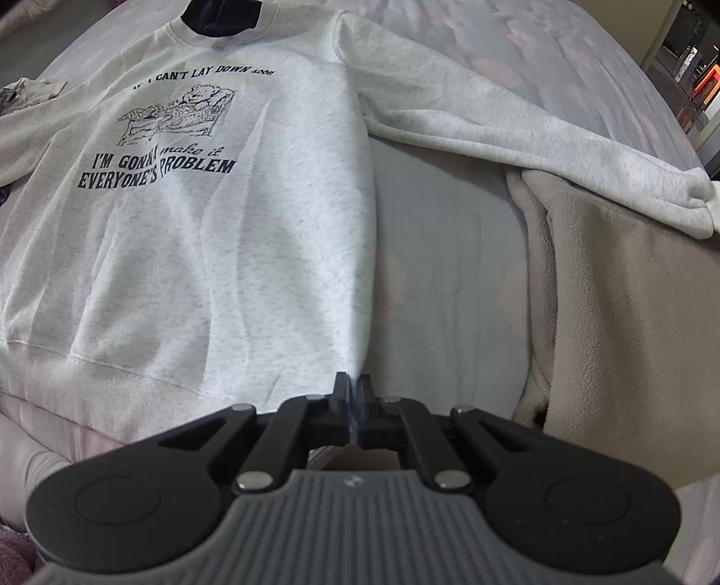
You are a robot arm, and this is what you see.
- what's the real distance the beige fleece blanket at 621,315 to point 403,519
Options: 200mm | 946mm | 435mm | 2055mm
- 200mm
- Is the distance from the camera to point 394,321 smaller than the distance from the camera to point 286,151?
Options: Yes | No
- Yes
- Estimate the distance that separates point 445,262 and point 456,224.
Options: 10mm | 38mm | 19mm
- 38mm
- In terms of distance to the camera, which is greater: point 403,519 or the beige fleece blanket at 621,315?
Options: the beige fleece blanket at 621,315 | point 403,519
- the beige fleece blanket at 621,315
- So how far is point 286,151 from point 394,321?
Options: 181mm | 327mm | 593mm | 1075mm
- 181mm
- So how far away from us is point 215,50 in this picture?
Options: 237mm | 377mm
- 377mm
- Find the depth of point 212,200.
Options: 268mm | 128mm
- 268mm
